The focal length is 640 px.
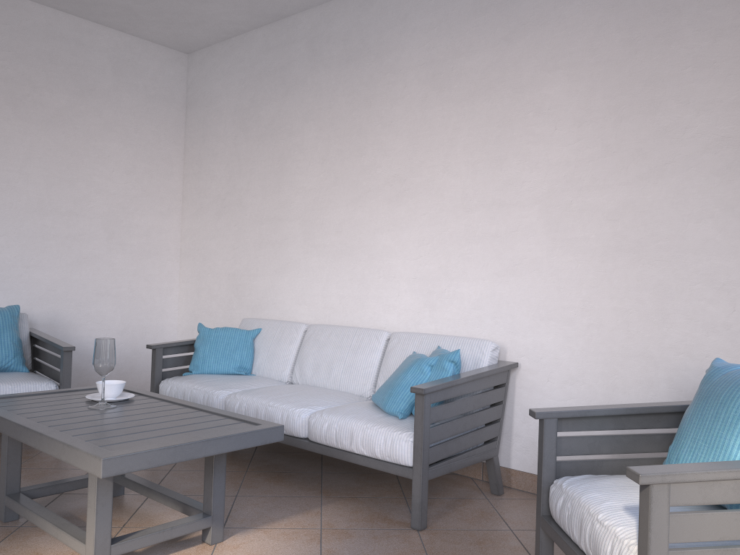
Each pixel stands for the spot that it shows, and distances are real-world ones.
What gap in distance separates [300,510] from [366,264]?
1.62 m

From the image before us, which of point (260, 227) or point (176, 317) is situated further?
point (176, 317)

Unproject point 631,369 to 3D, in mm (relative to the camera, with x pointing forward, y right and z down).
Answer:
(2909, 1189, 418)

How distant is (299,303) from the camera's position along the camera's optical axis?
14.3 feet

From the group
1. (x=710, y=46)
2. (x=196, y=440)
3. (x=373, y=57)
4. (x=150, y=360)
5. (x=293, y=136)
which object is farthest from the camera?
(x=150, y=360)

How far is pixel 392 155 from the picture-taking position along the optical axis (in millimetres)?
3875

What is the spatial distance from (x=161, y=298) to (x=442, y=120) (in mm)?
2836

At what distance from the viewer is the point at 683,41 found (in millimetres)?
2811

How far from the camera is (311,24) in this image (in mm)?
4381

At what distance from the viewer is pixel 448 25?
3.64m

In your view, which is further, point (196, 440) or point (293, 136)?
point (293, 136)

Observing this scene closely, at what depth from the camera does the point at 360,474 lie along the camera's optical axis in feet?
11.3

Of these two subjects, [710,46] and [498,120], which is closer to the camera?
[710,46]

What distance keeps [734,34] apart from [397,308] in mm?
2140

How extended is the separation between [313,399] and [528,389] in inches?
43.3

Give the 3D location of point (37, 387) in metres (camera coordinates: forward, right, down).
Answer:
(3.68, -1.91, 0.63)

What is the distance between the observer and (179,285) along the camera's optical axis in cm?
532

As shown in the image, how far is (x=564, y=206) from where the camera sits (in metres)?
3.14

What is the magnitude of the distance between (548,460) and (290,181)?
113 inches

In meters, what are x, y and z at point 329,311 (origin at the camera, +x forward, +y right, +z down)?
(4.17, -0.26, 0.22)

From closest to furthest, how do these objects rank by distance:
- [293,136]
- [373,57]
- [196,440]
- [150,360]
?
1. [196,440]
2. [373,57]
3. [293,136]
4. [150,360]

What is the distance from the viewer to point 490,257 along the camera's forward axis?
11.2ft

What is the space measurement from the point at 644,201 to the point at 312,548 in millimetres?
2059
